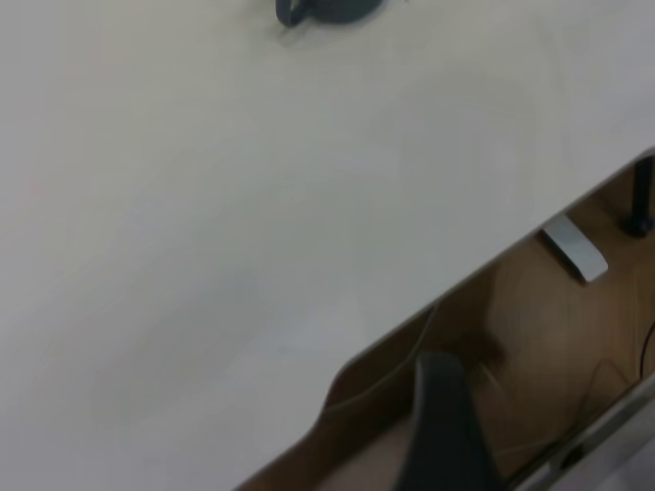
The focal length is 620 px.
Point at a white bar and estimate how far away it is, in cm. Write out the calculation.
Location: (575, 249)
Endpoints: (561, 261), (587, 237)
Size in the image = sqrt((587 - 561)**2 + (261 - 237)**2) = 35 px
Physical size ~ 7.5 cm
Depth = focal length * physical size / size in the image = 620 * 7.5 / 35 = 132.9 cm
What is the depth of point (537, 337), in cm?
133.9
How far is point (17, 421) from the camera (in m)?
0.447
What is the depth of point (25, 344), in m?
0.467
